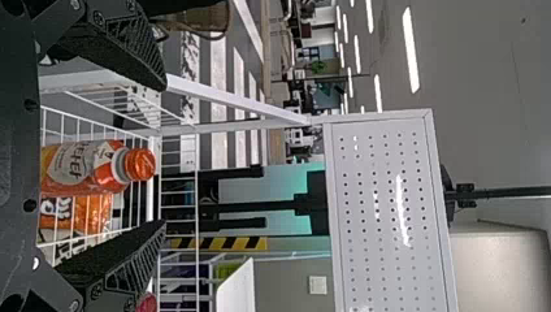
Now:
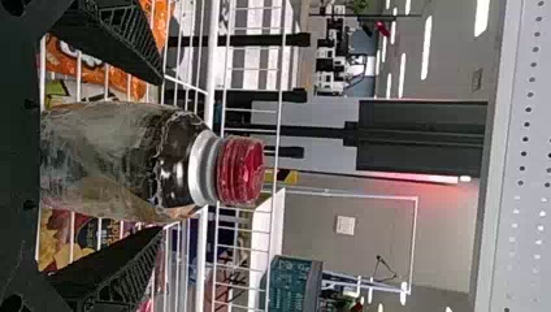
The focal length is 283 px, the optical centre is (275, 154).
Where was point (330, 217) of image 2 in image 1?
[302, 279]
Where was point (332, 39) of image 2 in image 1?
[296, 99]
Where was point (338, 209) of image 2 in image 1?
[309, 270]
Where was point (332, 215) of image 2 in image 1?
[303, 276]
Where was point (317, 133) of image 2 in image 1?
[272, 206]
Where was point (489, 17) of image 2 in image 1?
[419, 78]
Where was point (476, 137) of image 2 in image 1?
hidden
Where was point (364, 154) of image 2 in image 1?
[315, 221]
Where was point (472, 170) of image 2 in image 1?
hidden
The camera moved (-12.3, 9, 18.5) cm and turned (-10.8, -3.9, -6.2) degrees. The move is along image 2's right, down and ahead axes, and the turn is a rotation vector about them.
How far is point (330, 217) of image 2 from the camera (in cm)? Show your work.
In image 1: (302, 279)
Lens distortion: small
Corrected for the turn = (302, 279) rotated by (10.8, 3.9, 6.2) degrees = (309, 223)
Disparity in x = 309 - 330 = -21 px
Pixels from centre = 309 - 275 = 34 px
Depth = (focal length · move right - pixels from centre · move ahead) / disparity = (283 · (-12.3) - 34 · 18.5) / (-21) = (-3480.9 - 629) / (-21) = -4109.9 / (-21) = 195.7 cm
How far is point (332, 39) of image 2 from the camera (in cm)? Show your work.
In image 1: (296, 99)
Lens distortion: small
Corrected for the turn = (296, 99) rotated by (10.8, 3.9, 6.2) degrees = (327, 44)
Disparity in x = 327 - 332 = -5 px, too small to triangulate
Depth ≈ 807.6 cm
